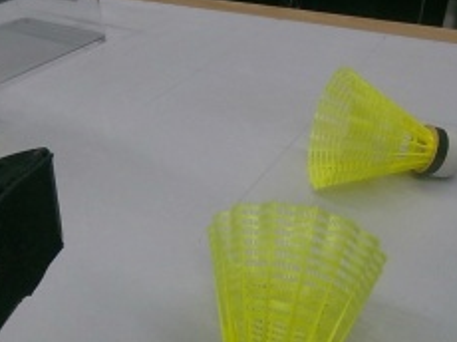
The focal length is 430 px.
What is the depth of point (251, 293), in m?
0.131
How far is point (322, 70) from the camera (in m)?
0.359
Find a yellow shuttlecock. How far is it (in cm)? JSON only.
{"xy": [297, 259], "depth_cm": 13.2}
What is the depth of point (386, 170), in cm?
22.2
